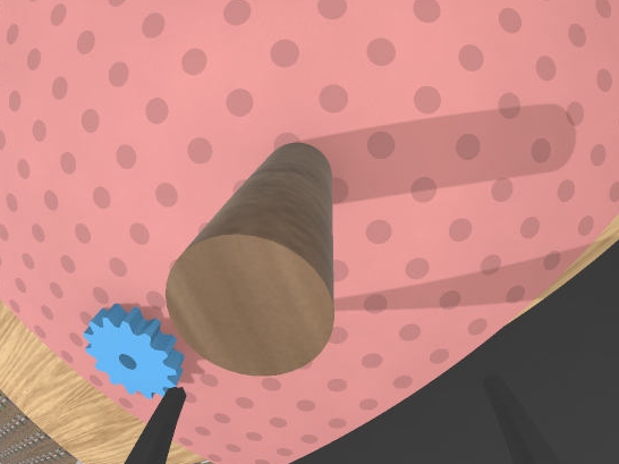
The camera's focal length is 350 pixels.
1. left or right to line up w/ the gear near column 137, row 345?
left
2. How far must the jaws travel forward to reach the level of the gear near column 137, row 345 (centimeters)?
about 3.5 cm
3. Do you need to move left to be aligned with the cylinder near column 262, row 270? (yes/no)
yes
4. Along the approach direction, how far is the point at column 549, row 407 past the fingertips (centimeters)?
about 11.3 cm
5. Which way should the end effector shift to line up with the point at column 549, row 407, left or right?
right
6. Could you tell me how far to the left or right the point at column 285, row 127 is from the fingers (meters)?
0.016 m to the left
